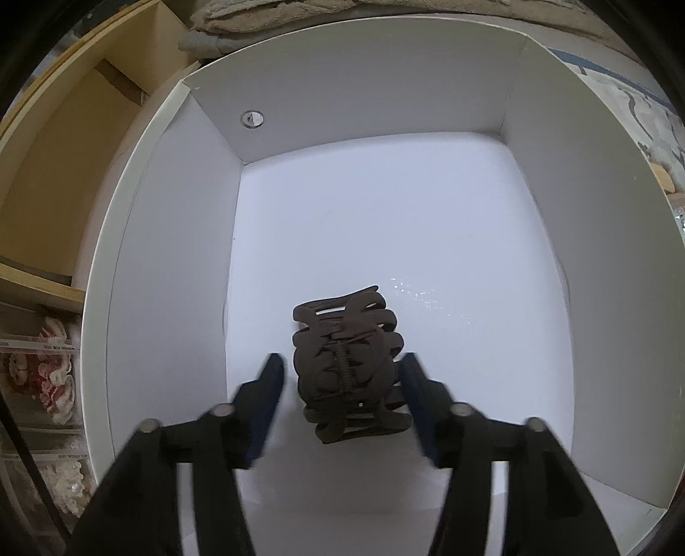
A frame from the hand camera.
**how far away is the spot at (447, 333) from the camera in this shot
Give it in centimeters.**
14.4 centimeters.

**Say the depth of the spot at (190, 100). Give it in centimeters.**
11.4 centimeters.

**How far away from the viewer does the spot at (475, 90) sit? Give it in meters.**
0.137 meters.

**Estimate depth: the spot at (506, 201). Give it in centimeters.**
15.4 centimeters.

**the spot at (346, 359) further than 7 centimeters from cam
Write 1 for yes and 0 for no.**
1

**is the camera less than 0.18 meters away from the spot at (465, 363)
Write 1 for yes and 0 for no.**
1

